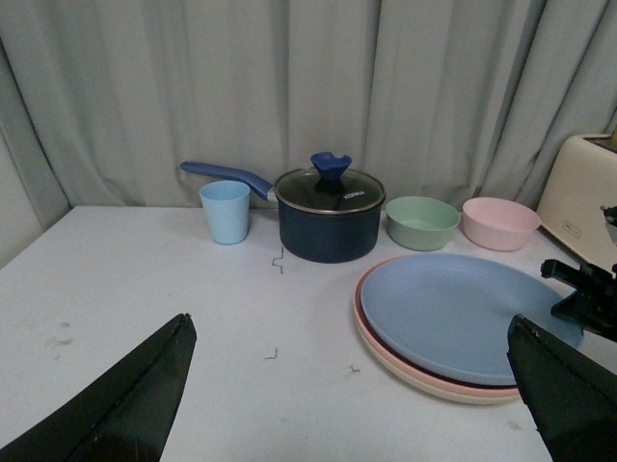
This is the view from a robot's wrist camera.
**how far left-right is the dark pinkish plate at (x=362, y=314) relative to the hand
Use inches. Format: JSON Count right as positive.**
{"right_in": 2.1}

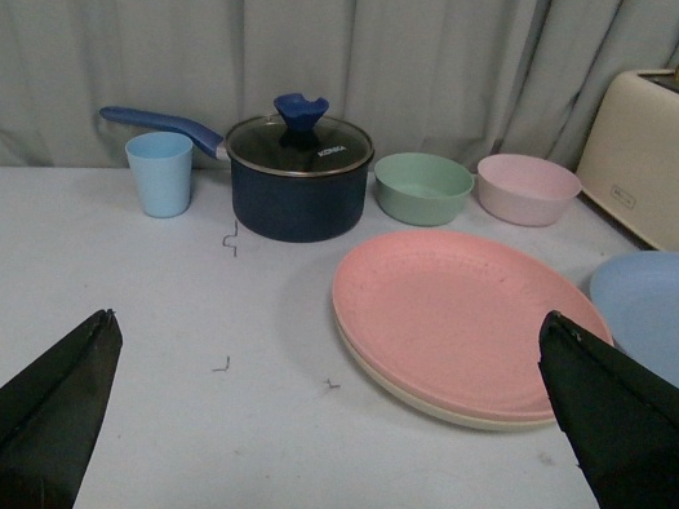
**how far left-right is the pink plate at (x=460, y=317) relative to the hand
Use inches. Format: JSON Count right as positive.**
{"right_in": 6.3}

